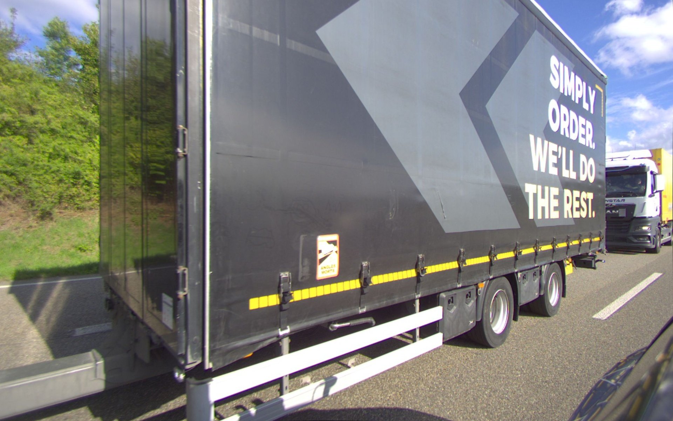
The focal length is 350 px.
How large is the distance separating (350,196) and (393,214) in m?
0.42

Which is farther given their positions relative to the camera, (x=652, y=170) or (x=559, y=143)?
(x=652, y=170)

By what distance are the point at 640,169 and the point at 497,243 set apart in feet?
44.4

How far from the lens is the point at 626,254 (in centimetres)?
1225

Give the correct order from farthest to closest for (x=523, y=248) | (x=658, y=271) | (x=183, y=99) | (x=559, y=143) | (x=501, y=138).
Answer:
(x=658, y=271), (x=559, y=143), (x=523, y=248), (x=501, y=138), (x=183, y=99)

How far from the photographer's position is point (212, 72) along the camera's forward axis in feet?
5.24

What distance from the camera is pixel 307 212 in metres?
1.90

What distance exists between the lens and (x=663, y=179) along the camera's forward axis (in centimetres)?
1251

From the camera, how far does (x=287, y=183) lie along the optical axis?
5.84 feet

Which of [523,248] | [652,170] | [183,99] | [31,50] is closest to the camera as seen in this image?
[183,99]

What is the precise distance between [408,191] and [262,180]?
1.19m

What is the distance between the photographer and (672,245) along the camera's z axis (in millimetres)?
15922

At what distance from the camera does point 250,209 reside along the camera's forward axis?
1.69 meters

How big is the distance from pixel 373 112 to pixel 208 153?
1.12 metres

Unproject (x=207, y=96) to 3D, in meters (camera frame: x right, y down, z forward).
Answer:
(-0.54, -0.46, 1.52)

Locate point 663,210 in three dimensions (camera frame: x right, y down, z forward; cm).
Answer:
(1294, 14, 1358)

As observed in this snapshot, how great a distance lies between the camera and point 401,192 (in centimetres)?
248

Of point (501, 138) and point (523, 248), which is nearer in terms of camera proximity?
point (501, 138)

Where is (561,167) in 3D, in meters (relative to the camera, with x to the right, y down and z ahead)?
(3.15, -0.52, 4.79)

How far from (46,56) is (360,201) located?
5.75 ft

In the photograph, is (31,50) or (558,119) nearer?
(31,50)

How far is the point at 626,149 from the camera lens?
14480 mm

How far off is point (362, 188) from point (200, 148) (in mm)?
1027
